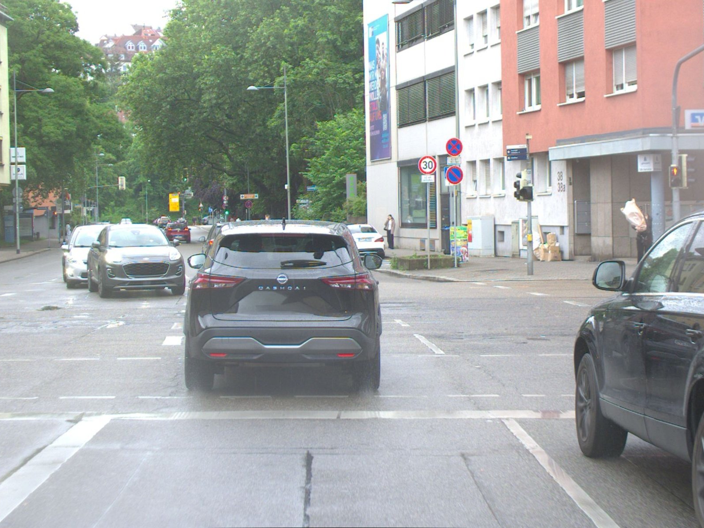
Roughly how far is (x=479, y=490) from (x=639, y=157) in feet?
121

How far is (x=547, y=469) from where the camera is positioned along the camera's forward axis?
1000cm

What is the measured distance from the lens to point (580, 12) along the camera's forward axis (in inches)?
1860

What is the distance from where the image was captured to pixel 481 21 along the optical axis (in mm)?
58659

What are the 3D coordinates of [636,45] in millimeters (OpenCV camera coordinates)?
(8041, -6163, 42818)

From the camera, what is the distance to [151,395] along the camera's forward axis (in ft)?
45.8

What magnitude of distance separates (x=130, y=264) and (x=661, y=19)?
1775cm

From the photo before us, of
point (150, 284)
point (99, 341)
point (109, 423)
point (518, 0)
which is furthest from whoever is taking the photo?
point (518, 0)

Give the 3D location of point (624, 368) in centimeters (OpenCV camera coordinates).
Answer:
(171, 65, 952)

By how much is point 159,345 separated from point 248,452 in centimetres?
915

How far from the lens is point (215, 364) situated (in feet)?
42.9

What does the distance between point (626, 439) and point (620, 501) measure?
1.15m

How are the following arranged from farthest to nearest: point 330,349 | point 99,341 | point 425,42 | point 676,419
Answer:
point 425,42
point 99,341
point 330,349
point 676,419

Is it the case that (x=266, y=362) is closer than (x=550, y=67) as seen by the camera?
Yes

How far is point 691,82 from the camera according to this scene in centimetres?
4142

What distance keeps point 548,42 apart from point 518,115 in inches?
151

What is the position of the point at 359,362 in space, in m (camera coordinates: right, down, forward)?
(0.06, 0.84, 13.06)

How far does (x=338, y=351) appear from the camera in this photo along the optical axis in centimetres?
1299

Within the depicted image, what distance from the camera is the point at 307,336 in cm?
1298

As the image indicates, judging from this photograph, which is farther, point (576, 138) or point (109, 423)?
point (576, 138)

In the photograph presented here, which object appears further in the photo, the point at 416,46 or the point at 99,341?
the point at 416,46

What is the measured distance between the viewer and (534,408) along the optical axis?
519 inches

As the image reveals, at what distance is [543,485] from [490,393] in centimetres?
517
